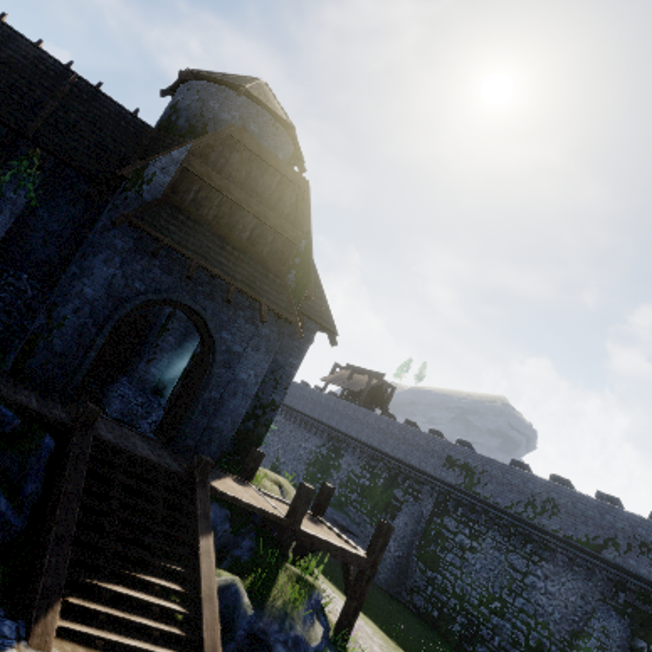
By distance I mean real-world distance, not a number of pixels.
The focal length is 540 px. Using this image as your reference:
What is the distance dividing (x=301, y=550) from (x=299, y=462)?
110ft

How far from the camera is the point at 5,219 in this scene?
47.8ft

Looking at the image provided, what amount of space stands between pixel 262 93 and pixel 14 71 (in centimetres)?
883

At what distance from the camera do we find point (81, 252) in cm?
1331

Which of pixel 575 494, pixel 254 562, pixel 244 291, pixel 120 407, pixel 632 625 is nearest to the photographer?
pixel 254 562

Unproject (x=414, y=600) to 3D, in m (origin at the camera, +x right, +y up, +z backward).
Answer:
(5.12, -16.70, -36.55)

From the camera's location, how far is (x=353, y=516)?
4349 centimetres

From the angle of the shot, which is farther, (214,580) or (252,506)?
(252,506)

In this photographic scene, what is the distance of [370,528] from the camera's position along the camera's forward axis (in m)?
41.7

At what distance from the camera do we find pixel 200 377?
15482 mm

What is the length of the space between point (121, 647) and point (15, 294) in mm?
10390

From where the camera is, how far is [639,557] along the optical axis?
28333 mm

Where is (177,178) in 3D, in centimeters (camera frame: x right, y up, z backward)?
(-426, 421, -1447)

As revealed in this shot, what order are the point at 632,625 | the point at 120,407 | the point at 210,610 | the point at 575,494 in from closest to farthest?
the point at 210,610 < the point at 120,407 < the point at 632,625 < the point at 575,494

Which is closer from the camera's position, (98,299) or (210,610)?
(210,610)

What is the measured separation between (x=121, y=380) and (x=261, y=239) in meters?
11.8

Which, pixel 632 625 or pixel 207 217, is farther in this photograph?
pixel 632 625

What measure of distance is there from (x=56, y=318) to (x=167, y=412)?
169 inches

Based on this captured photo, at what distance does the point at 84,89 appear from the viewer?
54.3 ft

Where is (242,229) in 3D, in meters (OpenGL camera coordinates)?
(-2.56, 2.96, -15.69)

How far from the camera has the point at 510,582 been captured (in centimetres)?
3274

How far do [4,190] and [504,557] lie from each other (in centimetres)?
3185

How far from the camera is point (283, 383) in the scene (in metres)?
20.4
